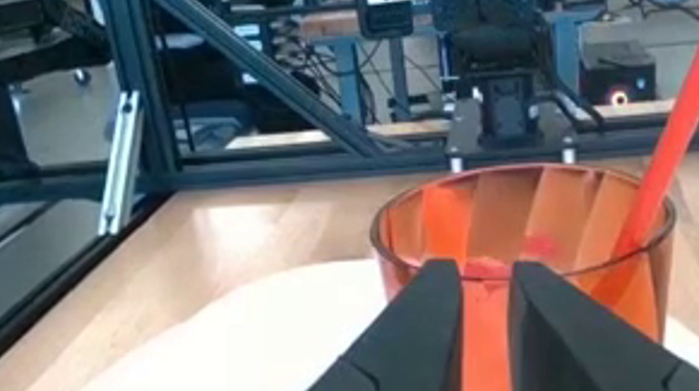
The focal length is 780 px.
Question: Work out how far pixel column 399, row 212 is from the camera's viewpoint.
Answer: Maybe 236 millimeters.

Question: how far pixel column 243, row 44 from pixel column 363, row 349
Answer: Approximately 734 millimeters.

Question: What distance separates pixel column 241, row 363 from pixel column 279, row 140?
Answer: They're about 437 millimeters apart.

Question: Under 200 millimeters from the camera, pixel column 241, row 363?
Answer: No.

